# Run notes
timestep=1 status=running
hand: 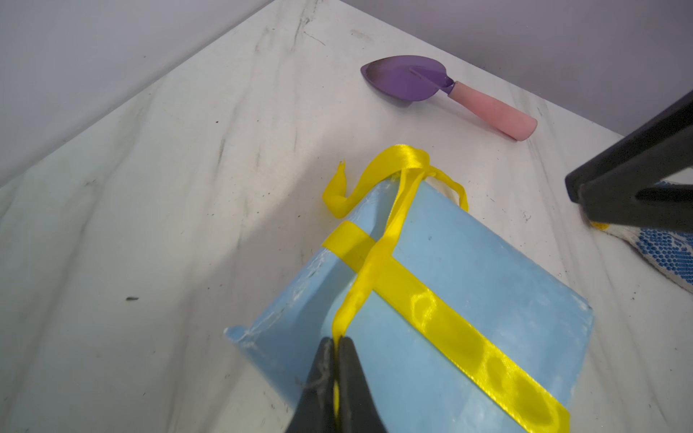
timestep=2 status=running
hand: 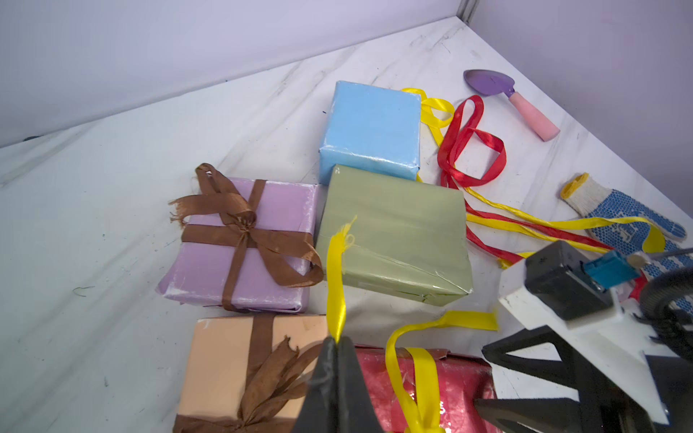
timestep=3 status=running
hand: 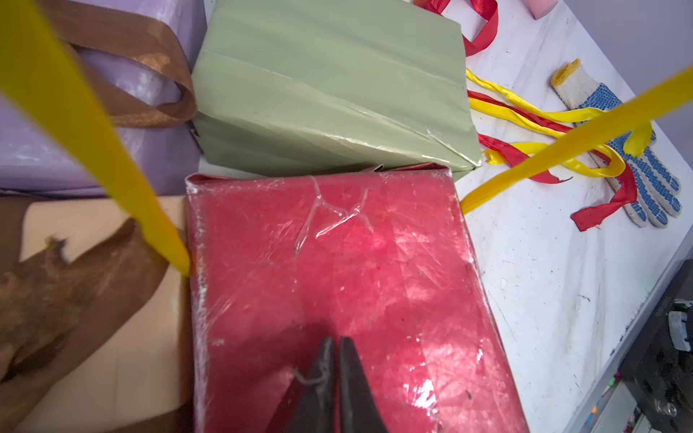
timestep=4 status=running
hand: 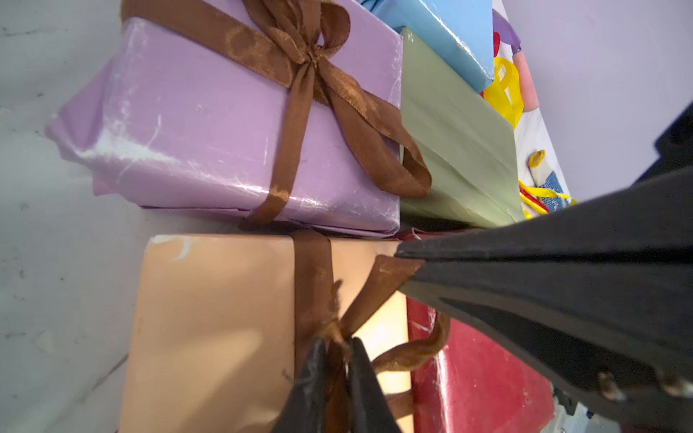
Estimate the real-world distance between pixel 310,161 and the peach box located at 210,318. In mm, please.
Around 73mm
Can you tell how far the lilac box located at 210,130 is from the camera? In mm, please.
Around 93mm
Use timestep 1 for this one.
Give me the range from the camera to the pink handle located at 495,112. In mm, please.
Around 275mm
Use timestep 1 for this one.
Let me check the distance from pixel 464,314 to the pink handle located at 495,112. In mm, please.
Around 247mm
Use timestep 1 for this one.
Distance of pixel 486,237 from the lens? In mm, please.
Around 138mm
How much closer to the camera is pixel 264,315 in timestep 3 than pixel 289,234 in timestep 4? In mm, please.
27mm
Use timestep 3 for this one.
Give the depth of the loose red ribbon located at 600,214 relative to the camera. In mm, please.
Around 266mm
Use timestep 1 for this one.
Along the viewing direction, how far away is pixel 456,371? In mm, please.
Around 109mm
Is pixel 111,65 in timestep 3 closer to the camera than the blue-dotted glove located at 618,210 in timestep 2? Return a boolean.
True
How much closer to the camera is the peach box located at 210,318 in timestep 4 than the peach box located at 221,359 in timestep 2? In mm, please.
127mm
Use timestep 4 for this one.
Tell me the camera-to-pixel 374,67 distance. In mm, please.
Around 148mm
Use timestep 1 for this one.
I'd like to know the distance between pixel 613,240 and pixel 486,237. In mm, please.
Around 225mm
